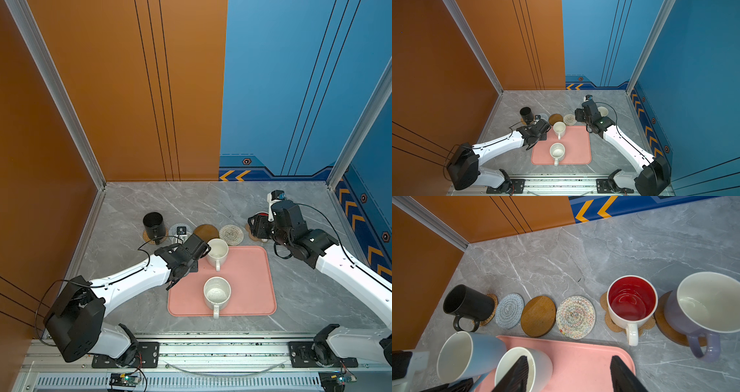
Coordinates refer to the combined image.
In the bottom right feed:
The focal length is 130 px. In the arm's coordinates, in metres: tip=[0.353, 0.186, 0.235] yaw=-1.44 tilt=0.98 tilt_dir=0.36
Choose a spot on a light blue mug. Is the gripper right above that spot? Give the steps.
Light blue mug: pixel (457, 356)
Spot straight below the gripper: (601, 359)
Gap right in the picture ≈ -0.294 m
Gap up in the picture ≈ 0.006 m
Picture right, in the arm's axes = (cos(yaw), sin(yaw)) = (cos(-1.44), sin(-1.44)) = (0.130, -0.991)
Picture up, in the arm's axes = (-sin(yaw), cos(yaw)) = (0.991, 0.130)
Move = gap right · picture right + gap up · picture up = -0.294 · (0.130, -0.991) + 0.006 · (0.991, 0.130) = (-0.032, 0.292) m
Target = tip + move = (0.353, 0.186) + (-0.032, 0.292) = (0.321, 0.478) m
Distance to move = √((-0.032)² + 0.292²) = 0.294 m
Lined up (within 0.02 m)? 0.294 ≥ 0.02, so no
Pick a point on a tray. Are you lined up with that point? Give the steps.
Tray: pixel (581, 356)
Spot straight below the gripper: (601, 359)
Gap right in the picture ≈ -0.045 m
Gap up in the picture ≈ 0.006 m
Picture right, in the arm's axes = (cos(yaw), sin(yaw)) = (cos(-1.44), sin(-1.44)) = (0.130, -0.991)
Picture up, in the arm's axes = (-sin(yaw), cos(yaw)) = (0.991, 0.130)
Move = gap right · picture right + gap up · picture up = -0.045 · (0.130, -0.991) + 0.006 · (0.991, 0.130) = (0.000, 0.045) m
Target = tip + move = (0.353, 0.186) + (0.000, 0.045) = (0.353, 0.231) m
Distance to move = √(0.000² + 0.045²) = 0.045 m
Lined up (within 0.02 m)? 0.045 ≥ 0.02, so no
